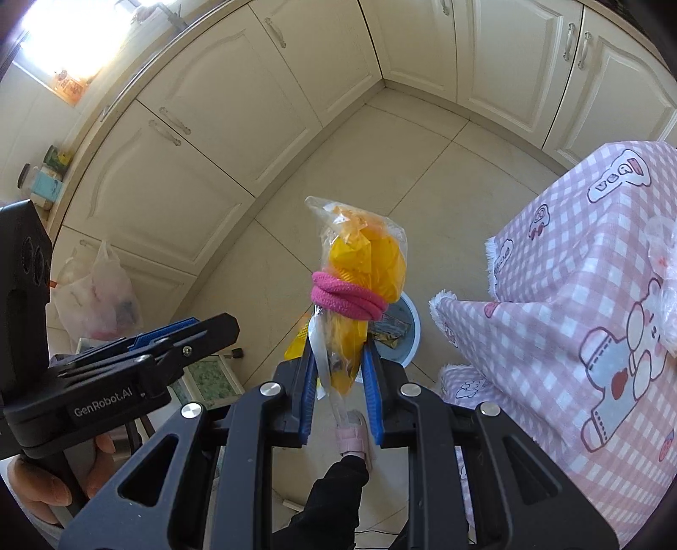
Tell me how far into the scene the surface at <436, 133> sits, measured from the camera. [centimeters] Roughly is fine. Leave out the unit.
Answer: 93
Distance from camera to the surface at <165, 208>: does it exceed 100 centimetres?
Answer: No
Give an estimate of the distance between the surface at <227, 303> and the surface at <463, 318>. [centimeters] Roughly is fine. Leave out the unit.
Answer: 98
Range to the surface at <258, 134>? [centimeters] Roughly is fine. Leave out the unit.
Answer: 81
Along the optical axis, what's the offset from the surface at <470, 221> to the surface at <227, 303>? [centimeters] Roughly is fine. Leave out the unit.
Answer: 23
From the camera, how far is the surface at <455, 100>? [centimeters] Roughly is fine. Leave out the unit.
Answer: 83
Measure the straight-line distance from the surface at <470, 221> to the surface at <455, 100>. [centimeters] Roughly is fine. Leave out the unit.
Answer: 55
